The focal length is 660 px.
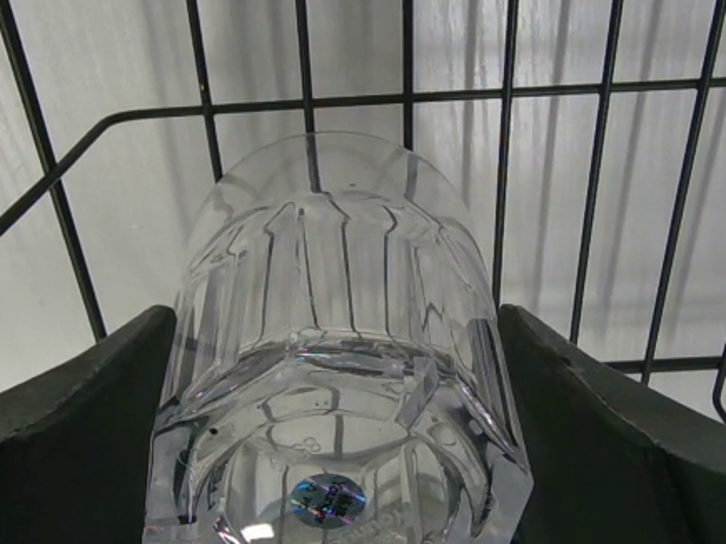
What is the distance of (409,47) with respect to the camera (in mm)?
181

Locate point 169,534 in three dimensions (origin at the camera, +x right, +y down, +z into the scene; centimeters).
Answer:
(-3.3, 4.4, 11.2)

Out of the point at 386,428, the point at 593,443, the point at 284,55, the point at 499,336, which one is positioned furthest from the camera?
the point at 284,55

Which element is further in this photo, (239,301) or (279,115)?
(279,115)

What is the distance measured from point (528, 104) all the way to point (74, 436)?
15.4 centimetres

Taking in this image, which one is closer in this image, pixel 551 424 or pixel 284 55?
pixel 551 424

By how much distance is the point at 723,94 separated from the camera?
19.4 centimetres

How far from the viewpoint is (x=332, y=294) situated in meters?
0.11

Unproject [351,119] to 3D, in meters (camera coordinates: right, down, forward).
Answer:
(-0.004, -0.046, 0.193)

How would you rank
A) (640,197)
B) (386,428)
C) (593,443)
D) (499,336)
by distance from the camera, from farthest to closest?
1. (640,197)
2. (499,336)
3. (386,428)
4. (593,443)

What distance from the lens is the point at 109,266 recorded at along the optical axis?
22.1 cm

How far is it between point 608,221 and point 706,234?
0.118 ft

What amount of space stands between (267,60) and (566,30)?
0.09 metres

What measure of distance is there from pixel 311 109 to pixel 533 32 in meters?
0.07

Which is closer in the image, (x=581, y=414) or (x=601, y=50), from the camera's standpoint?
(x=581, y=414)

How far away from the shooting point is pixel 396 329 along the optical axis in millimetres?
106

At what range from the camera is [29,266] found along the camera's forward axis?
22.0cm

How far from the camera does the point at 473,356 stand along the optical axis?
11.1 cm

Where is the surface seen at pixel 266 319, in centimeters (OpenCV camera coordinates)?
(-1.6, 0.8, 10.8)

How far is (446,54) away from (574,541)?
0.440 feet

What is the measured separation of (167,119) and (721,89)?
166 millimetres

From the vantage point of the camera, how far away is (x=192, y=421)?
0.342 ft

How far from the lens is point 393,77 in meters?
0.19
